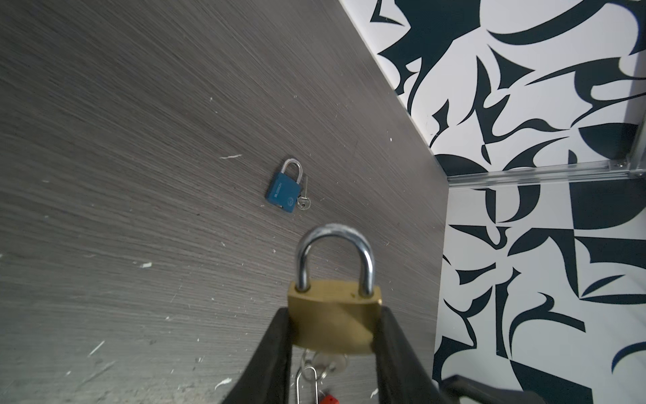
Of the small silver key at 303,202 and the brass padlock at 335,309, which has the smaller depth? -> The brass padlock.
Hey, how wide's the blue padlock at 283,192 in metres? -> 0.037 m wide.
Guess how far the blue padlock at 283,192 is from the lens. (in metres) -> 0.273 m from the camera.
The blue padlock at 283,192, length end to end in metres? -> Roughly 0.064 m.
Estimate the true distance between the small silver key at 303,202 and the blue padlock at 283,192. (in metres) -> About 0.045 m apart.
